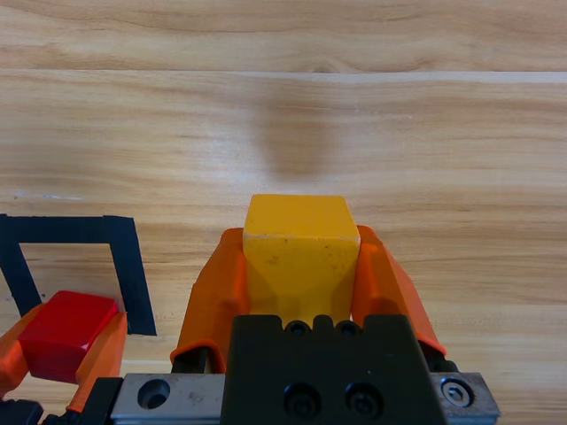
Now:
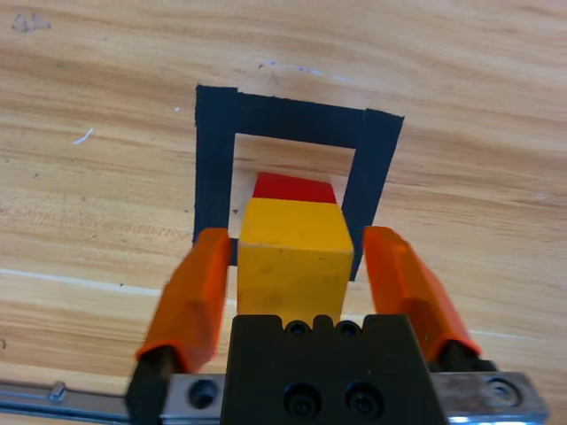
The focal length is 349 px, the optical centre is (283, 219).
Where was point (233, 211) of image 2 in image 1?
[42, 295]
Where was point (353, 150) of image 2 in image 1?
[108, 244]
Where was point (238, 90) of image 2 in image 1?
[7, 215]
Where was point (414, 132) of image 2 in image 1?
[145, 226]
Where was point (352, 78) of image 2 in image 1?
[82, 197]
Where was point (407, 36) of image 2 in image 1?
[108, 165]
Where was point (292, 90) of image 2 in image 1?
[45, 210]
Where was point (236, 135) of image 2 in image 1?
[19, 244]
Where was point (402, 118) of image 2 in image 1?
[132, 218]
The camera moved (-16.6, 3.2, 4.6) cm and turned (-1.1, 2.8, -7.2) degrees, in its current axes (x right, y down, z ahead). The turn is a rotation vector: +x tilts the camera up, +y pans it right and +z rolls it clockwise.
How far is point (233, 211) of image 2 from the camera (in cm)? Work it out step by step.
In image 1: (42, 295)
Lens distortion: small
Without the rotation = (42, 295) rotated by (1.1, -2.8, 7.2) degrees = (9, 258)
Parallax in x = 9 - 233 = -224 px
Pixels from centre = 9 - 283 = -274 px
Depth = (focal length * move right - pixels from centre * move ahead) / parallax = (349 * (-16.6) - (-274) * 4.6) / (-224) = (-5793.4 - (-1260.4)) / (-224) = -4533 / (-224) = 20.2 cm
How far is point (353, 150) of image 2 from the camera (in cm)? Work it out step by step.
In image 1: (108, 244)
Lens distortion: small
Without the rotation = (108, 244) rotated by (1.1, -2.8, 7.2) degrees = (85, 214)
Parallax in x = 85 - 353 = -268 px
Pixels from centre = 85 - 283 = -198 px
Depth = (focal length * move right - pixels from centre * move ahead) / parallax = (349 * (-16.6) - (-198) * 4.6) / (-268) = (-5793.4 - (-910.8)) / (-268) = -4882.6 / (-268) = 18.2 cm
